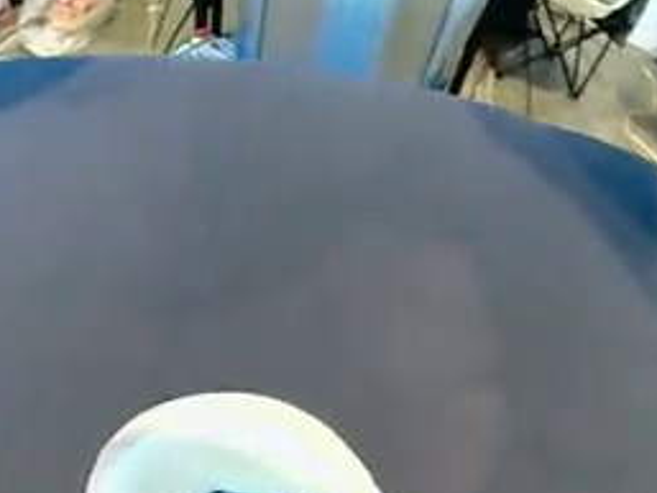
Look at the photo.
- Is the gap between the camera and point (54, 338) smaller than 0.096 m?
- no
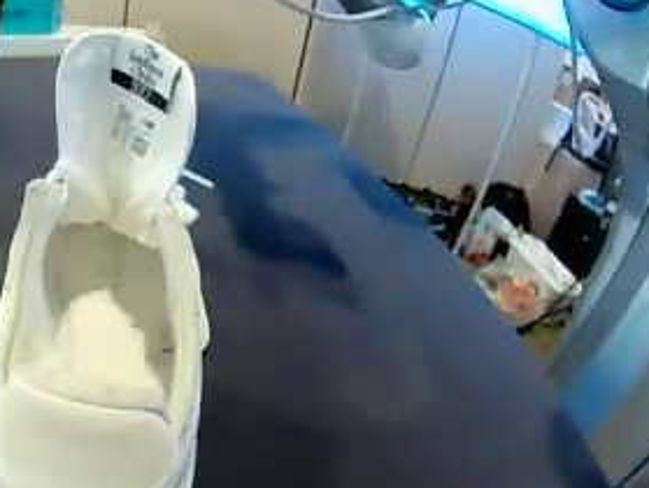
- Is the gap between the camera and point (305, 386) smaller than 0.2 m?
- no
